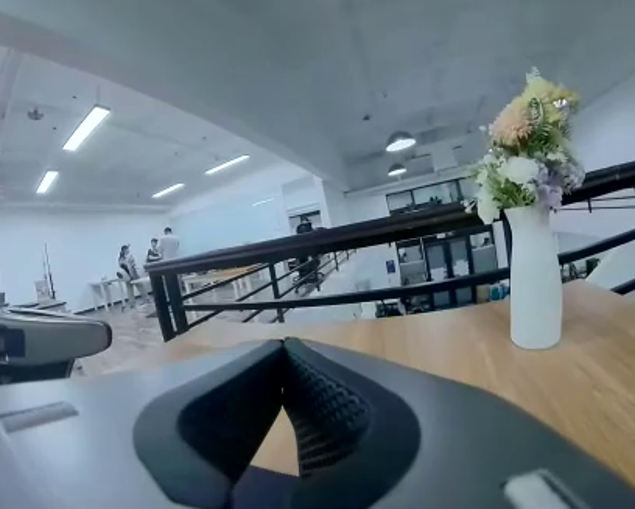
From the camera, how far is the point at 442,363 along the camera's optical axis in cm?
38.2

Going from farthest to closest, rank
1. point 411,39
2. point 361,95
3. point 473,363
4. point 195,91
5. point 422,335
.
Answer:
point 361,95
point 411,39
point 195,91
point 422,335
point 473,363

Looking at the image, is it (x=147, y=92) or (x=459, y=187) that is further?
(x=459, y=187)

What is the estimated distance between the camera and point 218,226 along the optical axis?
5383 mm

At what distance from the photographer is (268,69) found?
7.639 ft

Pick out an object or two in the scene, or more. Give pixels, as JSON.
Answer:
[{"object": "vase", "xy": [536, 280]}]

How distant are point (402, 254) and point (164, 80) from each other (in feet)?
22.69

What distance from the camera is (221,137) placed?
12.557 ft

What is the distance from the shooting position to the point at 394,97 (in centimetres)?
364.2

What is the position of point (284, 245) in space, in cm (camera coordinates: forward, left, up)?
(80.7, 11.5, 3.2)

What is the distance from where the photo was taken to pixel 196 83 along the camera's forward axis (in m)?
1.39

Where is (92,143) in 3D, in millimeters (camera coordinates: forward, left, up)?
(2734, 3904, 1849)

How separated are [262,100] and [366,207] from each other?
4.33m

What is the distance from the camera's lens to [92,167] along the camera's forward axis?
3.28 m

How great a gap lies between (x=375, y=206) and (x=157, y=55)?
18.703ft

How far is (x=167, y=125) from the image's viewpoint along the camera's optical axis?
9.958ft

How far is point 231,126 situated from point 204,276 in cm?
162.8

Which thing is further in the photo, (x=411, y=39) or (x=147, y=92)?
(x=411, y=39)
